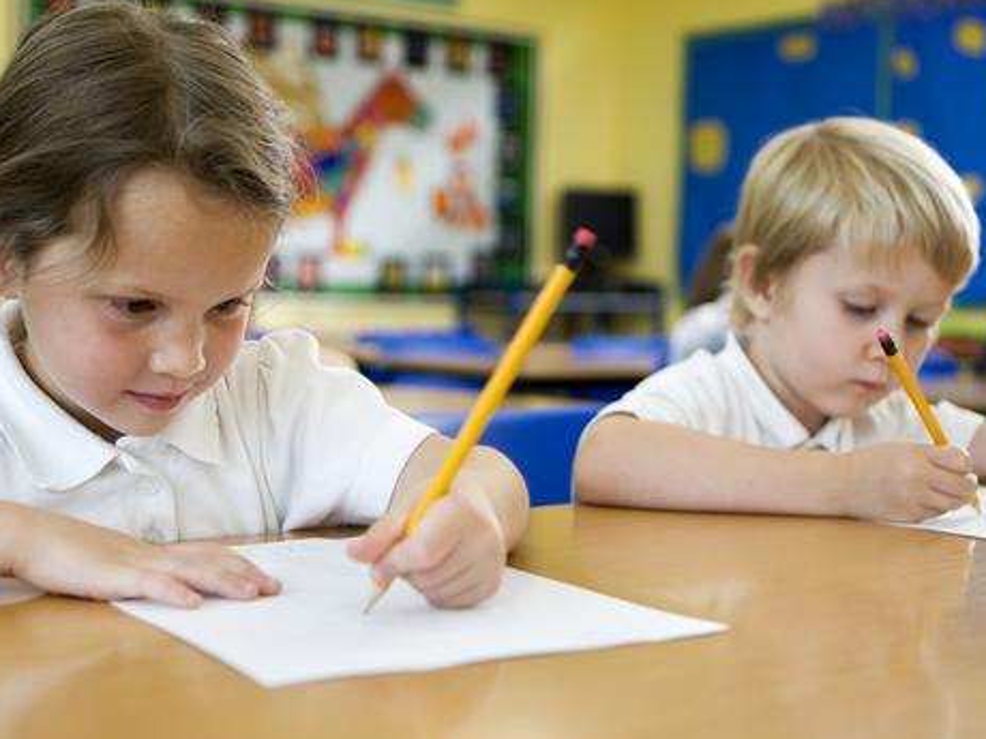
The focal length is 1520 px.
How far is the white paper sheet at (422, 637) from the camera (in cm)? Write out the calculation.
Opposite edges: (120, 603), (724, 630)
Actual span ≈ 29.3 cm
Span in the image = √((724 - 120)² + (630 - 603)²) = 605 px
Depth = focal length · actual span / span in the image = 1520 · 29.3 / 605 = 73.6 cm
